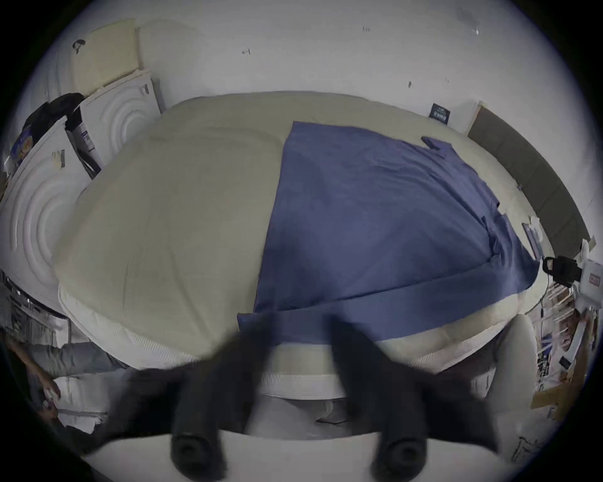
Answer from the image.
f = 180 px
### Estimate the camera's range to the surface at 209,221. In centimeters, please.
23.1 cm

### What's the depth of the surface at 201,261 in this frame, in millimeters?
200 mm

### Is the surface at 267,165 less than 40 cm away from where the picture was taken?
yes

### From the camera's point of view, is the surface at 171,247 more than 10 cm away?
yes

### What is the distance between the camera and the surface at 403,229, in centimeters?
24.4 cm

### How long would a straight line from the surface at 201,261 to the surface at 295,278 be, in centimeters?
11.9 cm

